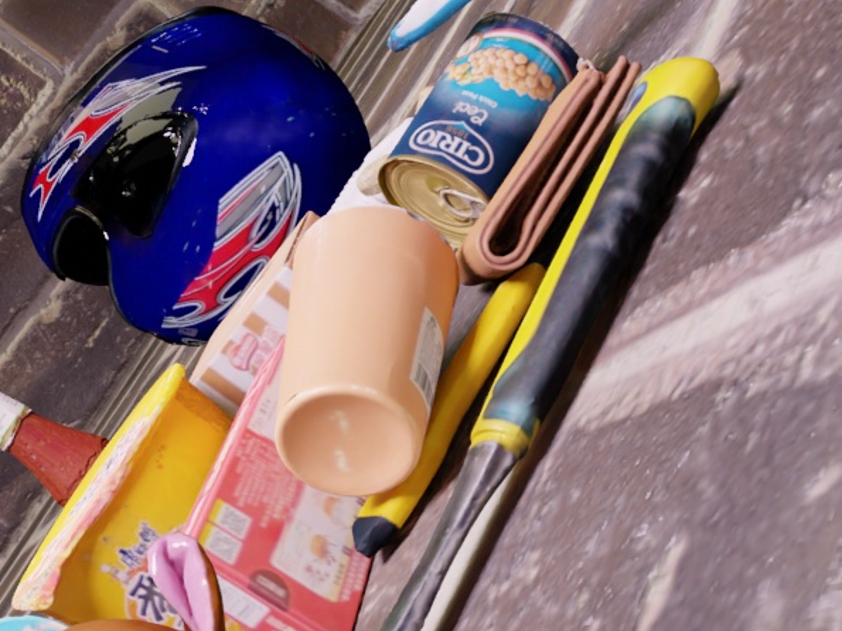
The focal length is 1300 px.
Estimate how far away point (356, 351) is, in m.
0.518
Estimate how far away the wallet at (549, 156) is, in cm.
59.9
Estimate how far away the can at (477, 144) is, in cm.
71.2
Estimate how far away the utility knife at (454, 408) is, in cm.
55.7
